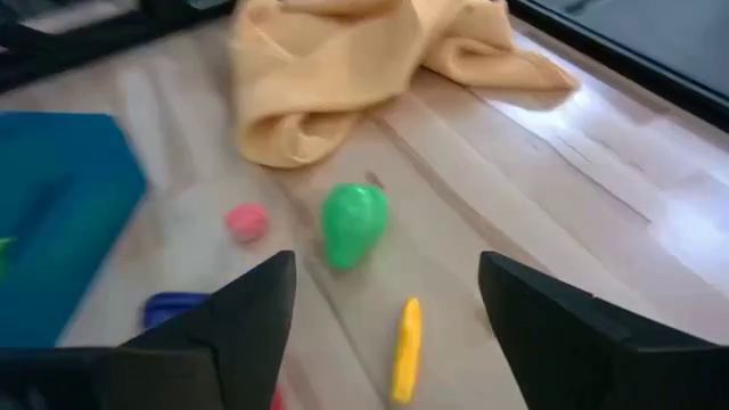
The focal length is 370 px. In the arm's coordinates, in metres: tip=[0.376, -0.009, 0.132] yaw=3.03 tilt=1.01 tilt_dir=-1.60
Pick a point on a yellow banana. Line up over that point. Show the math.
Yellow banana: pixel (411, 322)
Where the gripper would land: (408, 372)
Error right in the picture ≈ 0.005 m
Error up in the picture ≈ 0.030 m
Picture right, in the arm's axes = (cos(yaw), sin(yaw)) = (cos(3.03), sin(3.03)) = (-0.994, 0.111)
Picture up, in the arm's axes = (-sin(yaw), cos(yaw)) = (-0.111, -0.994)
Move = error right * picture right + error up * picture up = 0.005 * (-0.994, 0.111) + 0.030 * (-0.111, -0.994) = (-0.008, -0.029) m
New position = tip + move = (0.376, -0.009) + (-0.008, -0.029) = (0.368, -0.038) m
Length of the move = sqrt((-0.008)^2 + (-0.029)^2) = 0.030 m
Already lined up (within 0.02 m)? 0.030 >= 0.02, so no
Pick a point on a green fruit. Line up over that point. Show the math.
Green fruit: pixel (355, 208)
Where the gripper would land: (408, 372)
Error right in the picture ≈ -0.028 m
Error up in the picture ≈ 0.095 m
Picture right, in the arm's axes = (cos(yaw), sin(yaw)) = (cos(3.03), sin(3.03)) = (-0.994, 0.111)
Picture up, in the arm's axes = (-sin(yaw), cos(yaw)) = (-0.111, -0.994)
Move = error right * picture right + error up * picture up = -0.028 * (-0.994, 0.111) + 0.095 * (-0.111, -0.994) = (0.017, -0.098) m
New position = tip + move = (0.376, -0.009) + (0.017, -0.098) = (0.393, -0.107) m
Length of the move = sqrt(0.017^2 + (-0.098)^2) = 0.099 m
Already lined up (within 0.02 m)? 0.099 >= 0.02, so no
